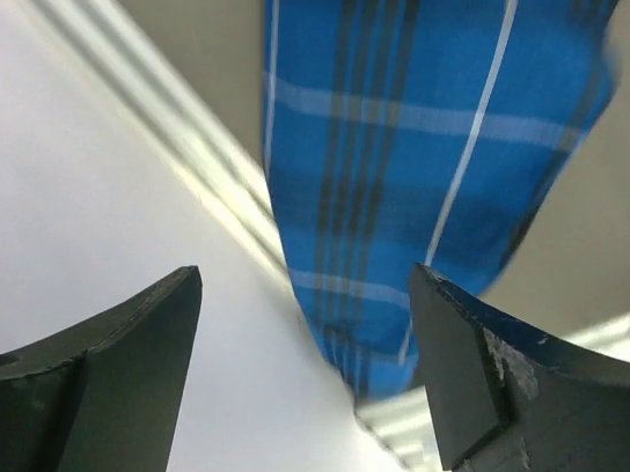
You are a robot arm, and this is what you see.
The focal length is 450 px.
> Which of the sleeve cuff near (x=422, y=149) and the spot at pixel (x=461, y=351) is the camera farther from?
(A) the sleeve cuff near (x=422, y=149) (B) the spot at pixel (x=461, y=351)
A
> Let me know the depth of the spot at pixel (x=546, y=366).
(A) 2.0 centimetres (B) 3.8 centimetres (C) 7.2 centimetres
C
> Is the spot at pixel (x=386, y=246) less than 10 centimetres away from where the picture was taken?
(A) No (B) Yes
A
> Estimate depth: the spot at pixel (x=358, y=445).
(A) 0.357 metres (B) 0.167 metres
A
